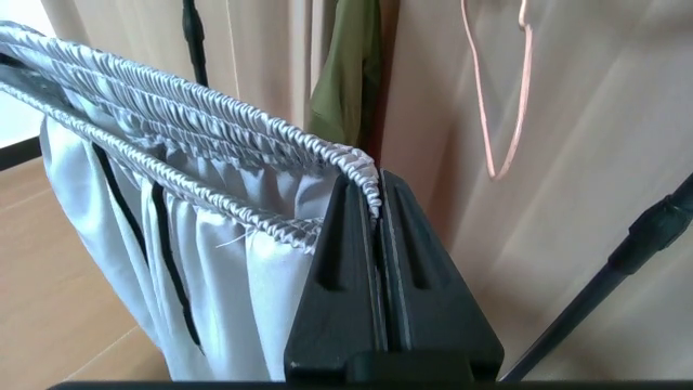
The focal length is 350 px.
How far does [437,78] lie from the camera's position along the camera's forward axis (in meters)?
0.572

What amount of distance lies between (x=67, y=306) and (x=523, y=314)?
1258mm

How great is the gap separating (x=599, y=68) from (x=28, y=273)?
1565mm

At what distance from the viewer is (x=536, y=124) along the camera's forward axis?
1.786ft

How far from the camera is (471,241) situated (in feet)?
2.457

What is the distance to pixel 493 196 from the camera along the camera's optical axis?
2.162 ft

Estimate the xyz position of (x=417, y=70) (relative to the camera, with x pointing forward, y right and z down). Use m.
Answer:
(0.579, 0.118, -0.204)

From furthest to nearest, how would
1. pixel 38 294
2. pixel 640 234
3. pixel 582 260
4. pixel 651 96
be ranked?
pixel 38 294 > pixel 582 260 > pixel 651 96 > pixel 640 234

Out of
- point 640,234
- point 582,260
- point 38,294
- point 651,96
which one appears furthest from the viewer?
point 38,294

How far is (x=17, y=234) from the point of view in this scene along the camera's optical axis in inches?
48.07

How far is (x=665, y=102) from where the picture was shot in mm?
450

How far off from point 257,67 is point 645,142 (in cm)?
66.1

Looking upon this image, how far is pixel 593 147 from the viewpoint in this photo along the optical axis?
520mm

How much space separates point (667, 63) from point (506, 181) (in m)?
0.264

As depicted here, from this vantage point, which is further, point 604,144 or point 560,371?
point 560,371

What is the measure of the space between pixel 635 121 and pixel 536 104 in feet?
0.411

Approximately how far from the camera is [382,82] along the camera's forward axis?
0.622 metres

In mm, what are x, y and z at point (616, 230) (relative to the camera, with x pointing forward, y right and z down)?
(570, 443, 58)

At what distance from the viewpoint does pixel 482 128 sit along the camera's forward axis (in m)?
0.593

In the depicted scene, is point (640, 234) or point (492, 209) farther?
point (492, 209)

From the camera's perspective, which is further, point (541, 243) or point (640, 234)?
point (541, 243)

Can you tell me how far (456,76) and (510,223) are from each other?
0.301 metres

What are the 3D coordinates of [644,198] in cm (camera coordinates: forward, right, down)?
(52.2, 44.8, 0.6)
